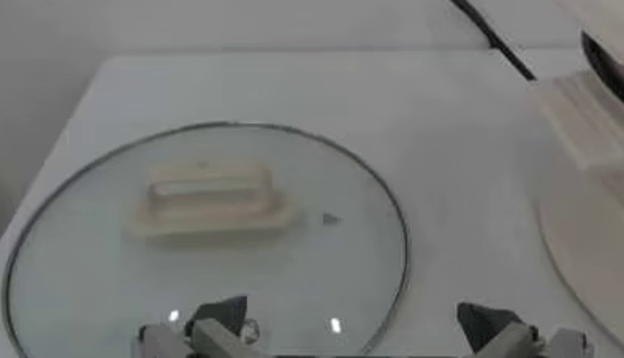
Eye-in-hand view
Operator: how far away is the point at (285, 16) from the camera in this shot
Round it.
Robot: 23 in.
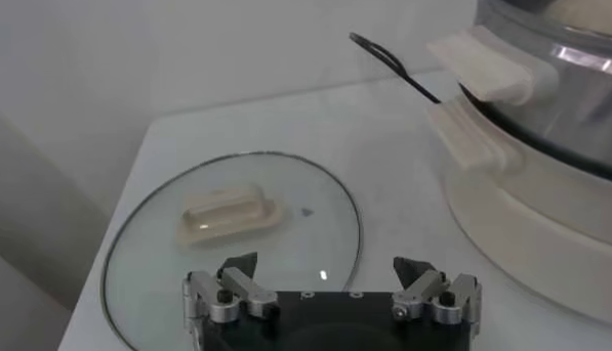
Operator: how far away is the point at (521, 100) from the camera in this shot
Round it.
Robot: 8 in.
